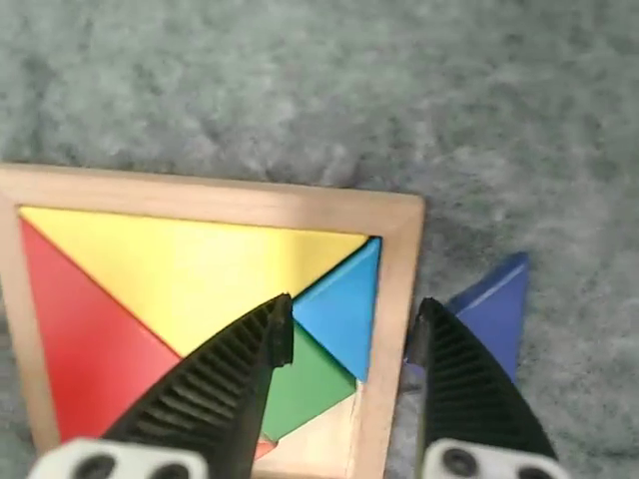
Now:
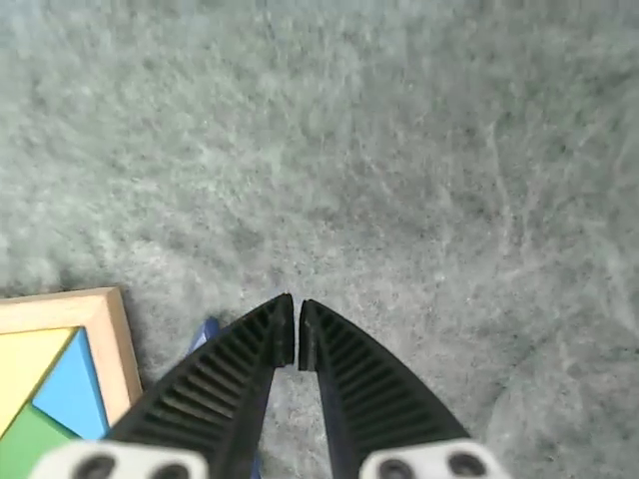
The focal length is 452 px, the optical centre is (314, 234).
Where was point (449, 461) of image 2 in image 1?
on the gripper
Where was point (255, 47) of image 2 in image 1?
out of view
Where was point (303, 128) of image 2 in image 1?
out of view
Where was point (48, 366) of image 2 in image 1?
[322, 274]
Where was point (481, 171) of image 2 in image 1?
out of view
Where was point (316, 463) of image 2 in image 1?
[567, 423]
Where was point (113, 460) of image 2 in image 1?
on the gripper
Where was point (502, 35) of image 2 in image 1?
out of view
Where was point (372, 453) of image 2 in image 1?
on the gripper
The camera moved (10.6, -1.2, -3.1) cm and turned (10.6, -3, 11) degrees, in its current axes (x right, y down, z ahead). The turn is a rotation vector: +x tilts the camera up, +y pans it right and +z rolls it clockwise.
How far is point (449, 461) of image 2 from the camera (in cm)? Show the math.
Same point in image 1: it moves with the camera, so can't triangulate
Estimated depth ≈ 7.4 cm
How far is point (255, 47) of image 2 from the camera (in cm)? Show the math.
Same point in image 1: out of view, so can't triangulate
Estimated depth ≈ 14.4 cm
